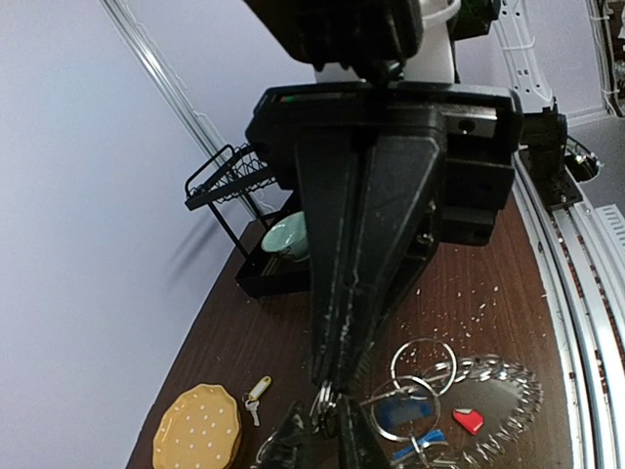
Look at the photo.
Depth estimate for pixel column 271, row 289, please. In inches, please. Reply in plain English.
23.8 inches, roughly.

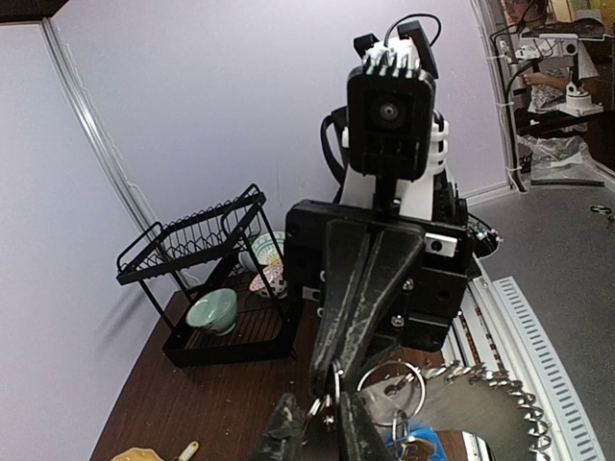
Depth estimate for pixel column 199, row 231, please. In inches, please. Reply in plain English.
33.5 inches, roughly.

